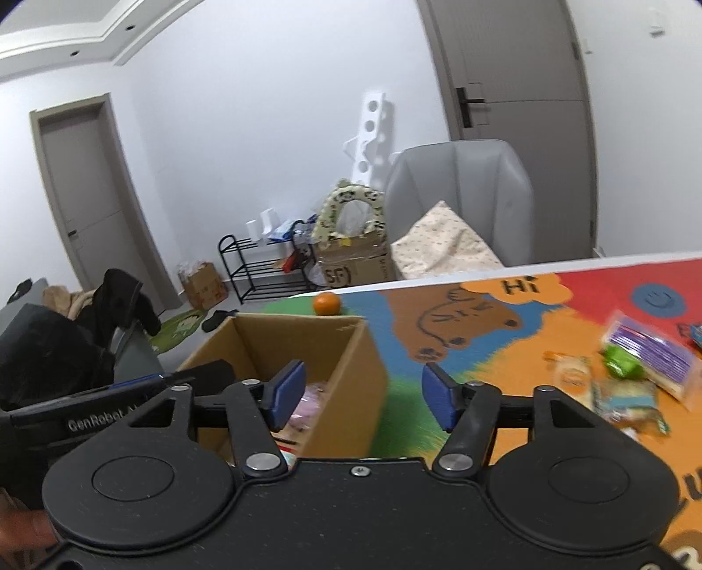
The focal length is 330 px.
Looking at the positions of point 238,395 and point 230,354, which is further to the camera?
point 230,354

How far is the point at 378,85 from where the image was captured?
158.6 cm

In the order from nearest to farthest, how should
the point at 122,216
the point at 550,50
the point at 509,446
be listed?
the point at 509,446
the point at 550,50
the point at 122,216

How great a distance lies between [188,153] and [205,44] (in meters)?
0.85

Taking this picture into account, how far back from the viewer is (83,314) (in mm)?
1122

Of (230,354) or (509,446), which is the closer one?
(509,446)

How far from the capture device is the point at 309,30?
147.9cm

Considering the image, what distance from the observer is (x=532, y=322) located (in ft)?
1.20

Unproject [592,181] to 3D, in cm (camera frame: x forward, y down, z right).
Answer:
(150.4, -64.0, 136.9)

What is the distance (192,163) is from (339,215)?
1.35 meters

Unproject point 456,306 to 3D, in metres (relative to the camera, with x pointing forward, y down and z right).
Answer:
(0.441, 0.023, 0.132)

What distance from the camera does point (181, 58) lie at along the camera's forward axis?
168.1 cm

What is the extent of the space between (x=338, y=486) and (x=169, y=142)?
2.76m

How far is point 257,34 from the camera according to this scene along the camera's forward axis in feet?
5.03

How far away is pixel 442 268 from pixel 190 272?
2150mm

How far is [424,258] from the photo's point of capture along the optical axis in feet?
3.16

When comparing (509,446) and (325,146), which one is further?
(325,146)

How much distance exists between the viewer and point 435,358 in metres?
0.36

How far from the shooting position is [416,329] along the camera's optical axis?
1.377ft

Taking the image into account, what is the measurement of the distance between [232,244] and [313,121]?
3.507 ft

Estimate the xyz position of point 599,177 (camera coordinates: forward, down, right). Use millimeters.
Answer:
(1444, -649, 1377)

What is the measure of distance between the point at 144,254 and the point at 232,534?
2982mm

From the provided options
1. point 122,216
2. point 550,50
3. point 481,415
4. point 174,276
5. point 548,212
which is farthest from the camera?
point 174,276
